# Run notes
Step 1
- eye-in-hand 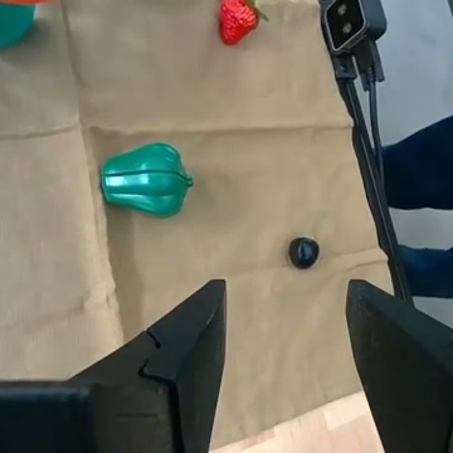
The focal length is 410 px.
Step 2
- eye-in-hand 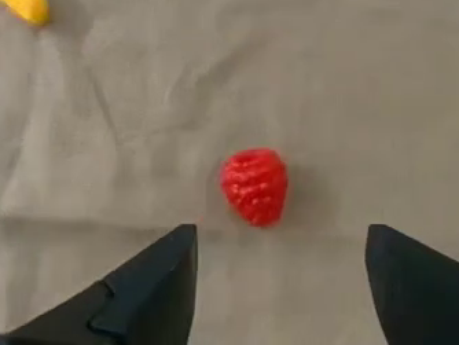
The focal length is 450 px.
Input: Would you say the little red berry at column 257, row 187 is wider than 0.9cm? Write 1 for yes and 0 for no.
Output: 1
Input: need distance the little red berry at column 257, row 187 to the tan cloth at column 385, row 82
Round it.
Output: 7cm
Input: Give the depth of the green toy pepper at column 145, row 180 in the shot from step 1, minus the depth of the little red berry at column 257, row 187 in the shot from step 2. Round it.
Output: 11cm
